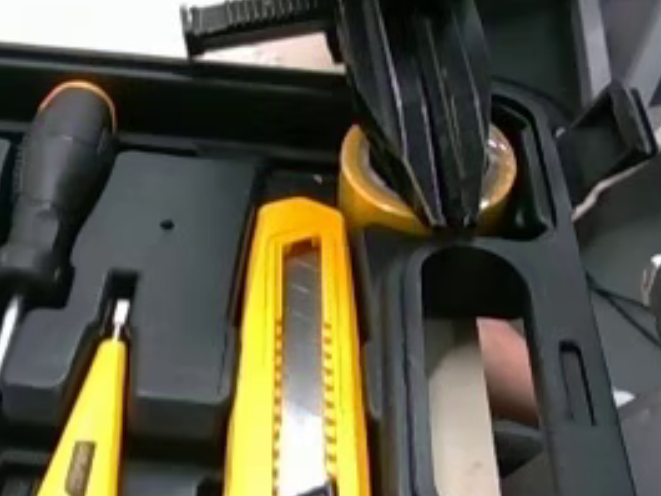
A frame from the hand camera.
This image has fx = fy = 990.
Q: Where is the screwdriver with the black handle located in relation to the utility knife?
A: The screwdriver with the black handle is to the left of the utility knife.
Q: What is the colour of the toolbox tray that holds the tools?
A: The toolbox tray is black.
Q: If I'm looking through this camera, how far away is point <385, 46>? (Unit: centimetres)
A: 25.2 centimeters.
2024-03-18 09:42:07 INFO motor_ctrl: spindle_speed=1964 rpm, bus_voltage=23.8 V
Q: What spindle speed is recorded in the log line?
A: The recorded spindle speed is 1964 rpm.
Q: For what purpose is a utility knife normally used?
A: Cutting materials such as cardboard.
Q: From where this photo was taken, how far away is the yellow tape roll near <377, 180>? (Unit: centimetres)
A: 26.1 centimeters.
